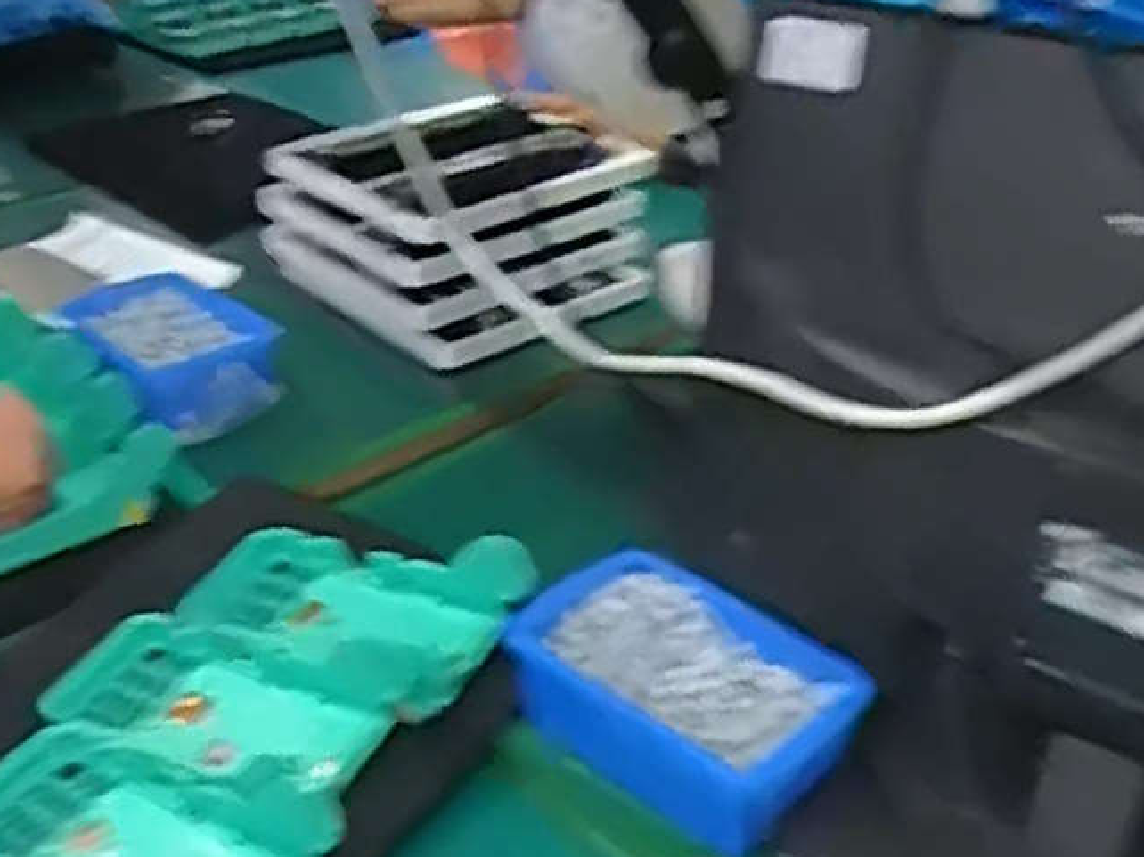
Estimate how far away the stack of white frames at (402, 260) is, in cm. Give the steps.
Endpoints: (266, 253), (654, 160)
Physical size ≈ 31.5 cm
Apparent size = √((654 - 266)² + (253 - 160)²) = 399 px
Focal length ≈ 1330 px
Distance from the camera = focal length · physical size / apparent size = 1330 · 31.5 / 399 = 105.0 cm
